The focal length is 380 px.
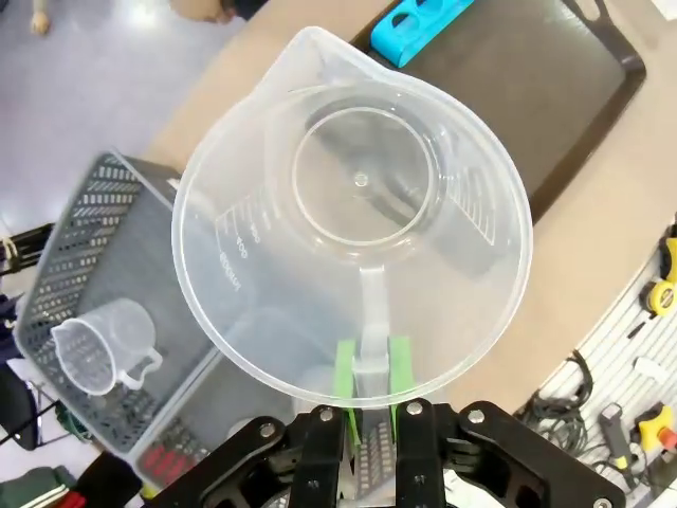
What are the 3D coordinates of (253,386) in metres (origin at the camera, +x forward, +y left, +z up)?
(0.478, 0.115, -0.166)

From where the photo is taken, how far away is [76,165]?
4.509 feet

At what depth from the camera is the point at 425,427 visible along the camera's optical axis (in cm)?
9.3

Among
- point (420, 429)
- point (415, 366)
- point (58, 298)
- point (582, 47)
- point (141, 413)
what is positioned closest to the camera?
point (420, 429)

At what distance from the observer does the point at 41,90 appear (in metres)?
1.32

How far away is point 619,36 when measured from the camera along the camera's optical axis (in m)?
0.34

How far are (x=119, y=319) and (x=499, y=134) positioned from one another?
500 mm

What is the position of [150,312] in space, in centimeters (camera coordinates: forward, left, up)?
(46.8, 25.4, -7.0)

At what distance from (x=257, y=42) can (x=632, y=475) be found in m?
1.06

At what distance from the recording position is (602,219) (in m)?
0.41

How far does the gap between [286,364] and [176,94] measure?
149.2cm

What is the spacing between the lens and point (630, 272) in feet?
1.38

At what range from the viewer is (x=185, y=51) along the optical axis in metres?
1.27

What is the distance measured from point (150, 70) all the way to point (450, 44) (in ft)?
4.49

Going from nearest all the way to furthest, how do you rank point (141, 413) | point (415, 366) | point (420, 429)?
point (420, 429), point (415, 366), point (141, 413)

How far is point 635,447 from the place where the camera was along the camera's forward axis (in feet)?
1.92

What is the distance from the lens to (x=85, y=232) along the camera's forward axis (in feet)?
1.26

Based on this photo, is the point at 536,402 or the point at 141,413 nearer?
the point at 141,413

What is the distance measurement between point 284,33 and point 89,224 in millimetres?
324

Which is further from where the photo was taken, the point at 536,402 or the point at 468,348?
the point at 536,402

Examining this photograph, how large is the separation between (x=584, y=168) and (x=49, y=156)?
196.1 centimetres

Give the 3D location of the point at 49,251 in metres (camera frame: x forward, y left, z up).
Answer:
(0.339, 0.323, 0.010)

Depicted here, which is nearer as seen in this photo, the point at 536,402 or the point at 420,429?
the point at 420,429
